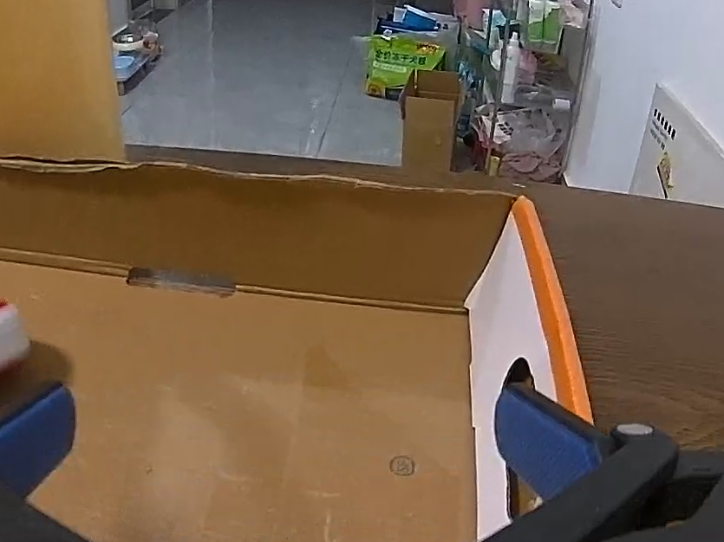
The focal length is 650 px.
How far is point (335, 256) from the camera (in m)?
0.311
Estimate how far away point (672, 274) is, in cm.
34.8
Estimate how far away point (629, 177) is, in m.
1.348
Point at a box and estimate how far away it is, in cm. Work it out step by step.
Pixel: (432, 97)
Edge pixels: (402, 117), (456, 123)
Size in the image = sqrt((456 - 402)^2 + (123 - 117)^2) = 54 px
Real size ≈ 16.9 cm
Distance from the camera = focal length * real size / size in the image = 650 * 16.9 / 54 = 203.4 cm
